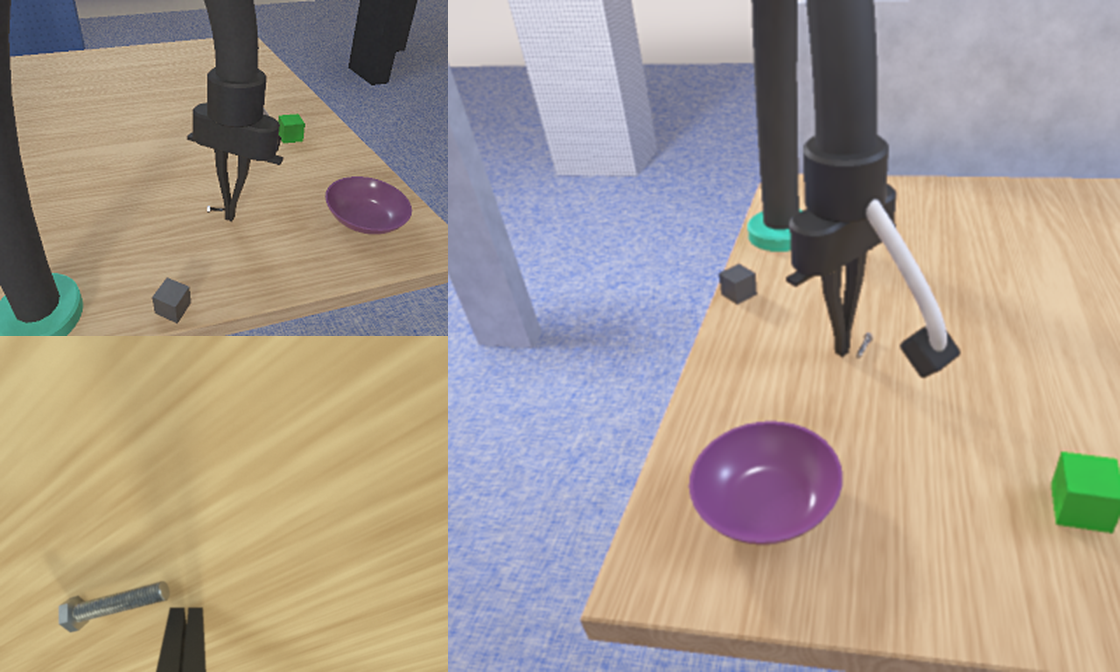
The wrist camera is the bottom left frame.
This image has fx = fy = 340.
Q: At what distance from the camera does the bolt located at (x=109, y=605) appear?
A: Approximately 10.1 centimetres
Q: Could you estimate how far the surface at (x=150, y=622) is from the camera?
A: Approximately 11.8 centimetres
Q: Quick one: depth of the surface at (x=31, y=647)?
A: Approximately 13.1 centimetres
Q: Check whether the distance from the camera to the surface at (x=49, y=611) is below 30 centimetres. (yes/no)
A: Yes
